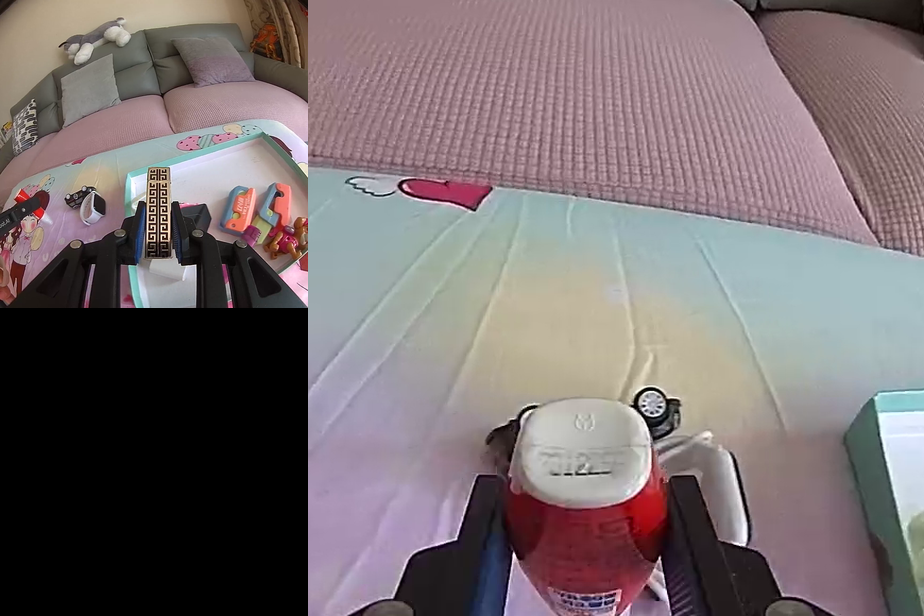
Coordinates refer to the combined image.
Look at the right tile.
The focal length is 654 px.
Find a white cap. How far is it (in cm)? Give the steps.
Position in the image: (586, 448)
Opposite edges: (514, 453), (652, 453)
Size in the image = 652 - 514 = 138 px
Physical size: about 2.4 cm
Distance from the camera = focal length * physical size / size in the image = 654 * 2.4 / 138 = 11.4 cm
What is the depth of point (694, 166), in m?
0.431
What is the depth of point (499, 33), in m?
0.515
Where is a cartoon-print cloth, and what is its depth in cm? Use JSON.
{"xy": [371, 343], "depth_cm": 27.3}
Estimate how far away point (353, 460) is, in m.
0.235
